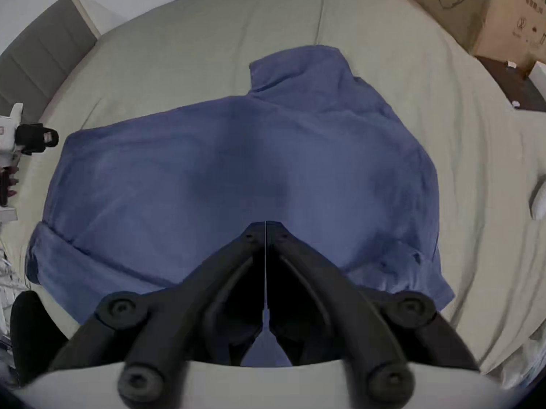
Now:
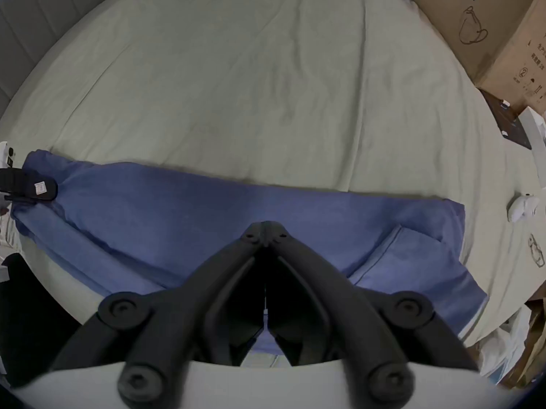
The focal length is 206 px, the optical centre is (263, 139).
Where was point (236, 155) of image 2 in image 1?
[168, 203]
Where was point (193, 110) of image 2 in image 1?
[138, 161]
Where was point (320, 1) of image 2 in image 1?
[274, 8]
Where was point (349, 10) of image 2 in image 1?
[305, 9]
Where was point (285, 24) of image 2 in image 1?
[230, 46]
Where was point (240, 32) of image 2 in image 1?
[186, 68]
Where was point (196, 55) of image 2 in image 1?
[146, 102]
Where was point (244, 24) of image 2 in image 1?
[191, 57]
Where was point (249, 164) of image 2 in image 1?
[178, 212]
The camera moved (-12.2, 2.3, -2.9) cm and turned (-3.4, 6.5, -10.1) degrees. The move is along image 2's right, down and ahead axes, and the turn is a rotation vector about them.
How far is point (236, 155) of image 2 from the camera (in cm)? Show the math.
In image 1: (168, 203)
Lens distortion: too large to triangulate
Depth by eye ≈ 25.0 cm
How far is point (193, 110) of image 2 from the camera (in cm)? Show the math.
In image 1: (138, 161)
Lens distortion: too large to triangulate
Depth by eye ≈ 28.4 cm
